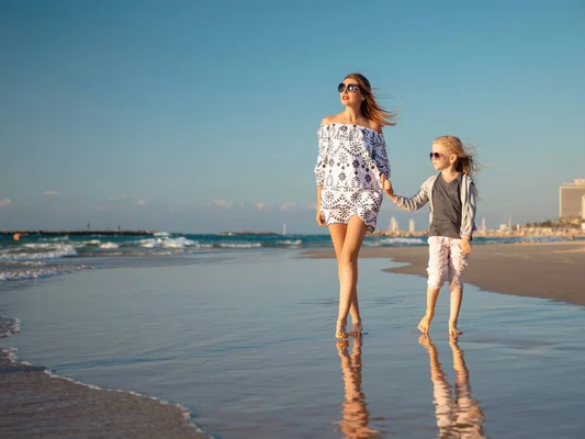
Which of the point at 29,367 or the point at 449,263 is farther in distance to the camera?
the point at 449,263

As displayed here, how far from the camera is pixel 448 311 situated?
6.76 metres

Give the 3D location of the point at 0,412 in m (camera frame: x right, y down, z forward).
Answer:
(-1.37, 0.91, 2.99)

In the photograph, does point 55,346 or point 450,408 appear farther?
point 55,346

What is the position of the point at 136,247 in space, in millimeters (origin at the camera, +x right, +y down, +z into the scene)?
(-10207, 1832, 41792)

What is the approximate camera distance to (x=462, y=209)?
17.8ft

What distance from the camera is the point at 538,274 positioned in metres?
11.6

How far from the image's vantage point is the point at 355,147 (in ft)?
18.0

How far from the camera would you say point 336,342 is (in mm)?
4933

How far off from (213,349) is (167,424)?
1937mm

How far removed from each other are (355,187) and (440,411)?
2.81m

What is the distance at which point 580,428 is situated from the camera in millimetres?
2633

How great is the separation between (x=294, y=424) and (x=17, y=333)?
3772 mm

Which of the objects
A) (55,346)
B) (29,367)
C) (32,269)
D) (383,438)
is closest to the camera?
(383,438)

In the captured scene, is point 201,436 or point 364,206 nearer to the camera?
point 201,436

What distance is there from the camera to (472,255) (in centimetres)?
2230

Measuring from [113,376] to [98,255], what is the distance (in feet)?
85.8

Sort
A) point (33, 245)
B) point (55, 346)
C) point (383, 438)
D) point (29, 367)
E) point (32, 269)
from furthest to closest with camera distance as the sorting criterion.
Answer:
point (33, 245) → point (32, 269) → point (55, 346) → point (29, 367) → point (383, 438)

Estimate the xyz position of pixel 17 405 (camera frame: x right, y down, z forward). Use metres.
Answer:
(-1.35, 0.91, 3.12)

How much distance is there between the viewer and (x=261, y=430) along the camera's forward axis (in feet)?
8.84

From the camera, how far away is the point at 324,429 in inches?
106

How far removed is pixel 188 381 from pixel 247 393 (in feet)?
1.57

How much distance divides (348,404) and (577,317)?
377cm
